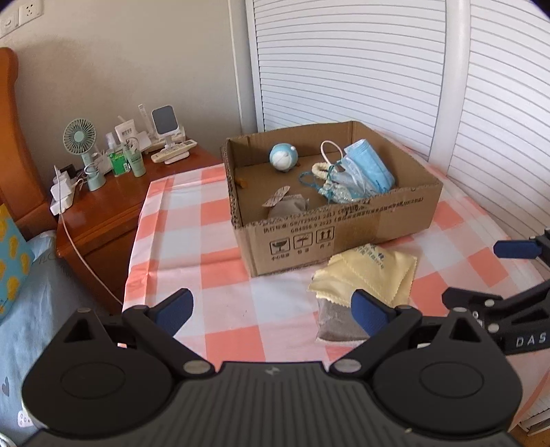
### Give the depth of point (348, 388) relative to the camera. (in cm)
approximately 4.9 cm

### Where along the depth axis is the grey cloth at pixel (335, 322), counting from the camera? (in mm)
approximately 217 mm

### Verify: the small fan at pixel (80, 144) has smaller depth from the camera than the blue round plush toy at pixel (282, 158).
no

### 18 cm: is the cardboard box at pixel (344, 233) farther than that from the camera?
yes

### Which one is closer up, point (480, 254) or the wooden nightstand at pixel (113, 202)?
point (480, 254)

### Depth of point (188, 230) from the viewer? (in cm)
approximately 34.6 cm

